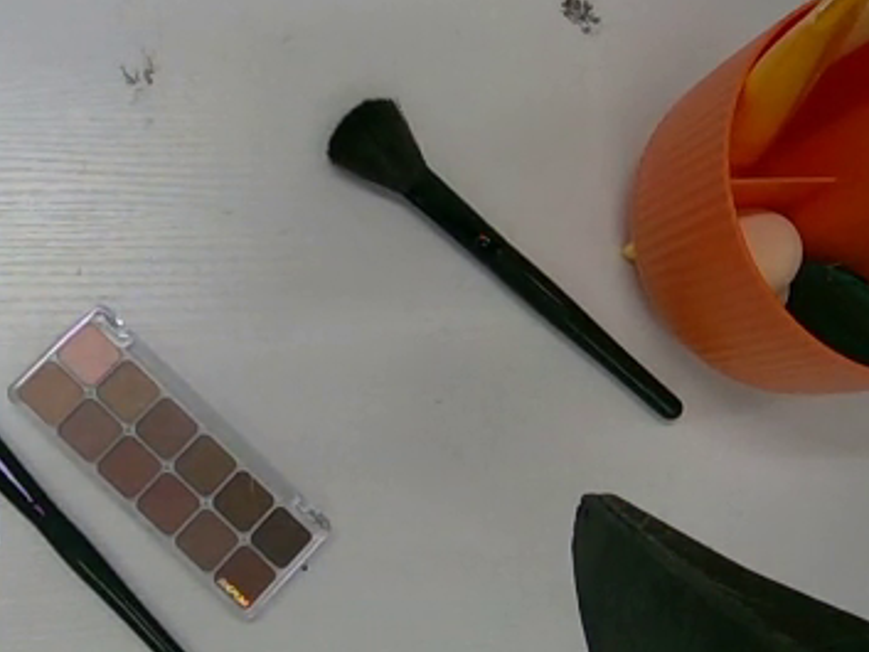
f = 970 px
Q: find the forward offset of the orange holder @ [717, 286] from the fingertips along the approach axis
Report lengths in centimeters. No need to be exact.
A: 17 centimeters
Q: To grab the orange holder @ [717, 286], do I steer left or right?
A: right
